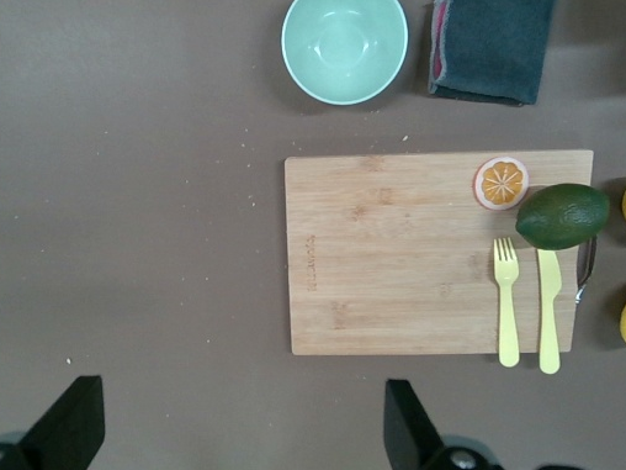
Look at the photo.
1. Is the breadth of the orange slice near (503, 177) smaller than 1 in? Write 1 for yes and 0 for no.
0
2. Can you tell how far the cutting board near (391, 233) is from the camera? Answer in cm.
The depth is 53.4 cm.
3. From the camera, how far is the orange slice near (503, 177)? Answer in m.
I'd estimate 0.507 m.
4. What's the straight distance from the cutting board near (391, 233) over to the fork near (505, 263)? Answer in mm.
Roughly 129 mm in a straight line.
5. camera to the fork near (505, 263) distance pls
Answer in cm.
52.2 cm or so.
